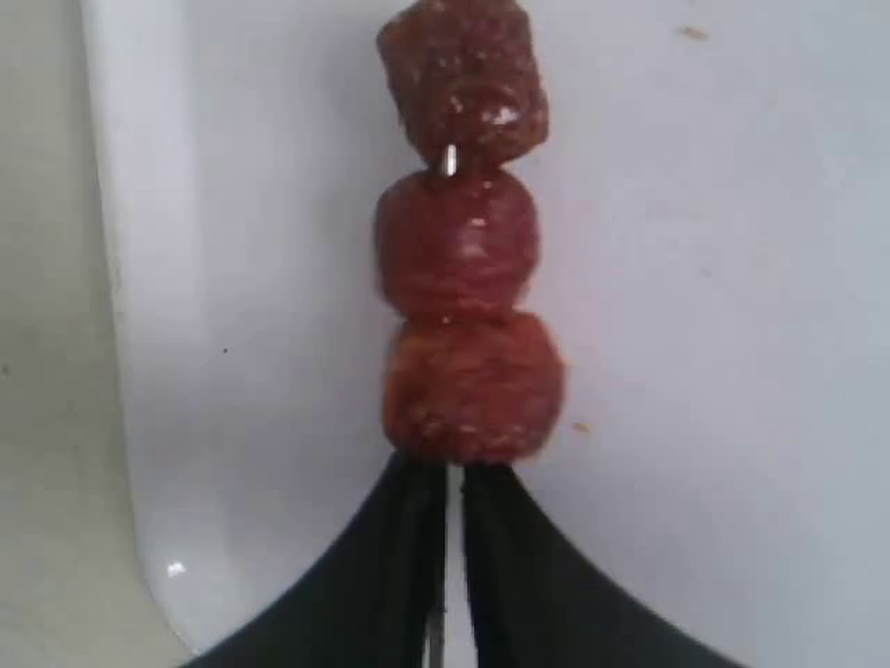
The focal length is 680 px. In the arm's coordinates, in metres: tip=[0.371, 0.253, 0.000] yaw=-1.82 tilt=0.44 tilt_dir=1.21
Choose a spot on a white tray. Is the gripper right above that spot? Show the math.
White tray: at (709, 181)
Going straight down, the gripper lands at: (482, 459)
Gap right in the image ≈ 0.033 m
Gap up in the image ≈ 0.056 m
Image right, in the arm's axes = (cos(yaw), sin(yaw)) = (cos(-1.82), sin(-1.82)) = (-0.247, -0.969)
Image up, in the arm's axes = (-sin(yaw), cos(yaw)) = (0.969, -0.247)
Move = gap right × image right + gap up × image up = 0.033 × (-0.247, -0.969) + 0.056 × (0.969, -0.247) = (0.046, -0.046) m
Target = tip + move = (0.371, 0.253) + (0.046, -0.046) = (0.417, 0.207) m
Distance to move = √(0.046² + (-0.046)²) = 0.065 m
Lined up (within 0.02 m)? 0.065 ≥ 0.02, so no
